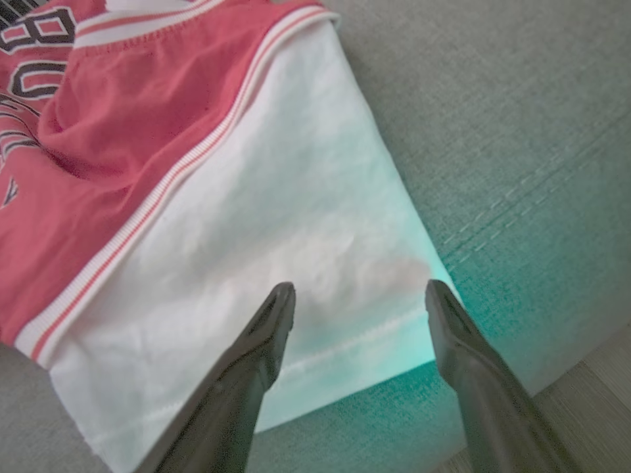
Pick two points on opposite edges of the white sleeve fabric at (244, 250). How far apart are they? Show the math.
Actual size: about 13.2 cm
Endpoints: (61, 336), (399, 179)
Apparent size = sqrt((399 - 61)^2 + (336 - 179)^2) = 373 px
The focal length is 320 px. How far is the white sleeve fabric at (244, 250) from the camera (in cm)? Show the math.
Depth = focal length * actual size / apparent size = 320 * 13.2 / 373 = 11.3 cm
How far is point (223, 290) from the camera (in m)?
0.116
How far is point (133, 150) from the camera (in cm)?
13.4
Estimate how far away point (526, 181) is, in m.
0.114
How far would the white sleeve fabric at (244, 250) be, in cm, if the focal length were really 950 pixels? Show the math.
Depth = focal length * actual size / apparent size = 950 * 13.2 / 373 = 33.6 cm
